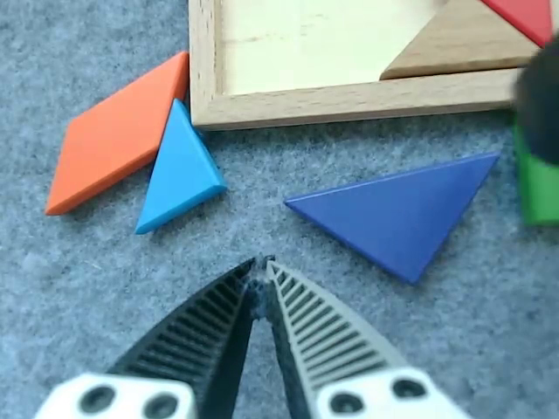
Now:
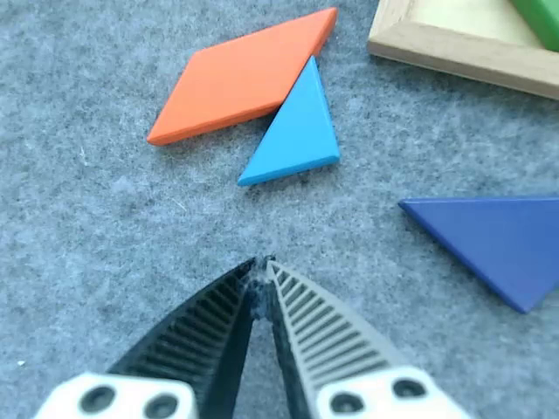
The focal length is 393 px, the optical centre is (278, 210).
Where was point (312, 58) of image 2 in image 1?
[175, 100]
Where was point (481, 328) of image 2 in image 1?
[391, 312]
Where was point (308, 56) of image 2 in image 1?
[171, 100]
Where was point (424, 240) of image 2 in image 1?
[321, 242]
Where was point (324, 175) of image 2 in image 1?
[218, 205]
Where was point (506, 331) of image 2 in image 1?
[414, 309]
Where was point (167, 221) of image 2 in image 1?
[85, 283]
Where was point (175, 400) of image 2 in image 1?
on the gripper
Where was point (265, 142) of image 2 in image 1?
[151, 187]
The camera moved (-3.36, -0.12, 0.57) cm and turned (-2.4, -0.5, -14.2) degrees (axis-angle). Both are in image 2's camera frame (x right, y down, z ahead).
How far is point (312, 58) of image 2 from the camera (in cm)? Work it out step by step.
Same point in image 1: (175, 100)
Lens distortion: small
Corrected for the turn = (175, 100) rotated by (2.4, 0.5, 14.2) degrees = (210, 61)
Disparity in x = 210 - 312 = -102 px
Pixels from centre = 210 - 278 = -68 px
Depth = (focal length * move right - pixels from centre * move ahead) / disparity = (393 * (-3.36) - (-68) * 0.57) / (-102) = (-1320.48 - (-38.76)) / (-102) = -1281.72 / (-102) = 12.6 cm
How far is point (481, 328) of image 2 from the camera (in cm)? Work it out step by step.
Same point in image 1: (391, 312)
Lens distortion: small
Corrected for the turn = (391, 312) rotated by (2.4, 0.5, 14.2) degrees = (367, 320)
Disparity in x = 367 - 481 = -114 px
Pixels from centre = 367 - 278 = 89 px
Depth = (focal length * move right - pixels from centre * move ahead) / disparity = (393 * (-3.36) - 89 * 0.57) / (-114) = (-1320.48 - 50.73) / (-114) = -1371.21 / (-114) = 12.0 cm
